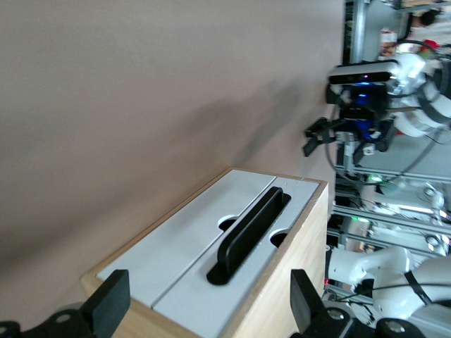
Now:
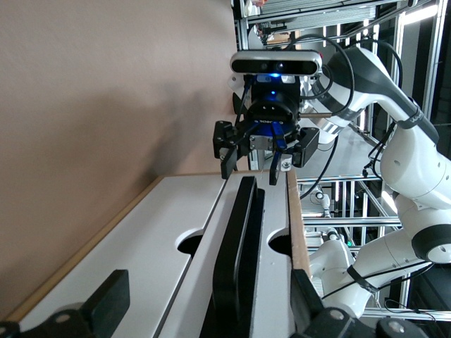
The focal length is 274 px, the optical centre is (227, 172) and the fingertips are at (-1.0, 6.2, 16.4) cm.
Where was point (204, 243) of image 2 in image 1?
[232, 226]
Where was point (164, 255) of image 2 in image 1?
[208, 228]
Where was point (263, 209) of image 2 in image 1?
[281, 212]
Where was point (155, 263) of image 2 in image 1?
[201, 232]
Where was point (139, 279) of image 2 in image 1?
[189, 240]
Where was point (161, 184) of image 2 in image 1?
[228, 175]
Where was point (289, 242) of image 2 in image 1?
[284, 238]
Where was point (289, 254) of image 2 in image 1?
[277, 246]
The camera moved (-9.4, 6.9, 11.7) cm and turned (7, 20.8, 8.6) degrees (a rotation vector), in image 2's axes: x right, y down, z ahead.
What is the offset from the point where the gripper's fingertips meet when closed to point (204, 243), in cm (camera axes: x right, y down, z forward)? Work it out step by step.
Match in image 1: (232, 226)
Lens distortion: small
With the camera's turn undone = (232, 226) rotated by (-7, -20.8, -8.6) degrees = (139, 273)
Shift in x = 139 - 204 = -65 px
Pixels from centre = 139 - 227 = -88 px
Depth = (focal length * move right - pixels from centre * move ahead) / shift = (274 * (-9.4) - (-88) * 11.7) / (-65) = (-2575.6 - (-1029.6)) / (-65) = -1546 / (-65) = 23.8 cm
Right of the camera: about -2.1 cm
Down from the camera: about 6.3 cm
From the fingertips = (right, down, depth) - fingertips = (-2.1, 6.3, 23.8) - (-1.0, 6.2, 16.4) = (-1.1, 0.1, 7.4) cm
Between the fingers? no
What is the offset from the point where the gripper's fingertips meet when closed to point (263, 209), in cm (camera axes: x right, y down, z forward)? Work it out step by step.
Match in image 1: (281, 212)
Lens distortion: small
With the camera's turn undone = (281, 212) rotated by (-7, -20.8, -8.6) degrees = (189, 246)
Shift in x = 189 - 263 = -74 px
Pixels from centre = 189 - 227 = -38 px
Depth = (focal length * move right - pixels from centre * move ahead) / shift = (274 * (-9.4) - (-38) * 11.7) / (-74) = (-2575.6 - (-444.6)) / (-74) = -2131 / (-74) = 28.8 cm
Right of the camera = (x - centre x) * depth / focal length = (263 - 227) * 28.8 / 274 = 3.8 cm
Down from the camera = (y - centre y) * depth / focal length = (209 - 172) * 28.8 / 274 = 3.9 cm
From the fingertips = (right, down, depth) - fingertips = (3.8, 3.9, 28.8) - (-1.0, 6.2, 16.4) = (4.8, -2.3, 12.4) cm
Between the fingers? no
